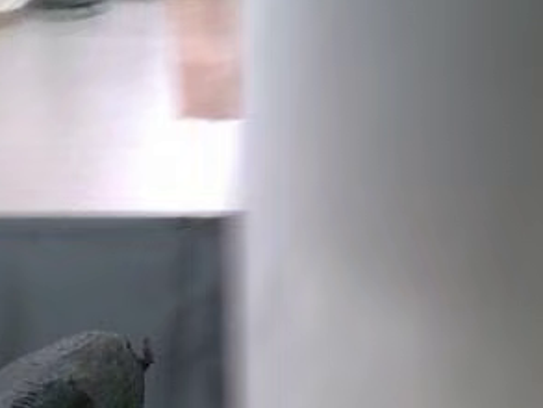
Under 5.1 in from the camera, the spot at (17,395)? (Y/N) Y
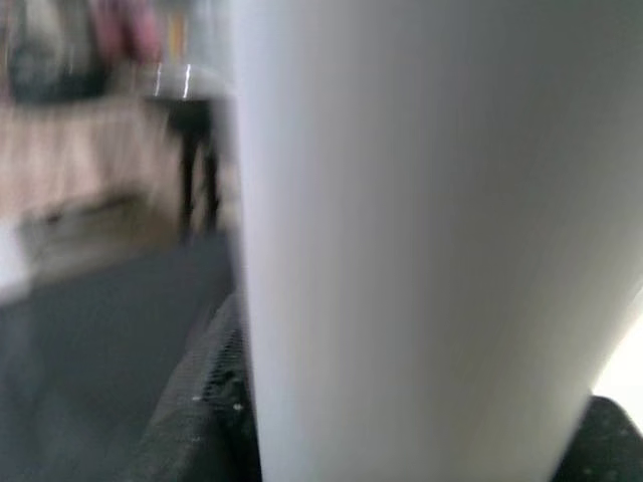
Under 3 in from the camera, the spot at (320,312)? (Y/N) Y
